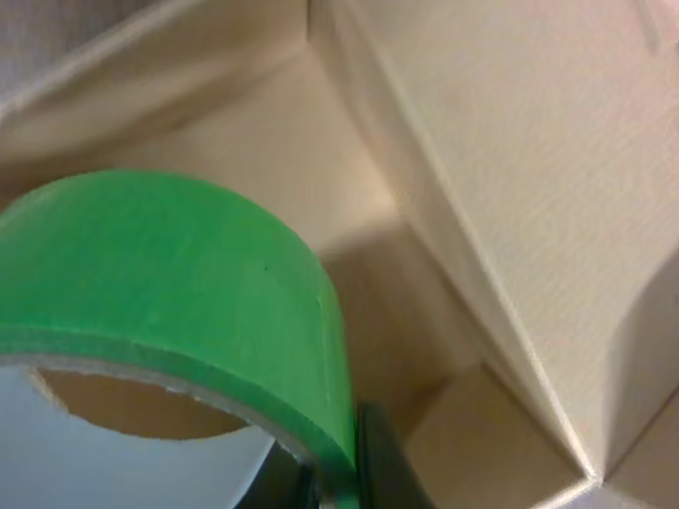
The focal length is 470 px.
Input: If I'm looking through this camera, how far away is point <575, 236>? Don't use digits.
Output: Sixteen centimetres.
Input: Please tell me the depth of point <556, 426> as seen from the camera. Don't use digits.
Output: Sixteen centimetres.
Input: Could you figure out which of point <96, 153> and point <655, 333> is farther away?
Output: Point <96, 153>.
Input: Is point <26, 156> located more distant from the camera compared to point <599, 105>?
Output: Yes.
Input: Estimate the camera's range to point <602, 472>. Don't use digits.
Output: Sixteen centimetres.
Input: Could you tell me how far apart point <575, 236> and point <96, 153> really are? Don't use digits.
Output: Twenty-one centimetres.
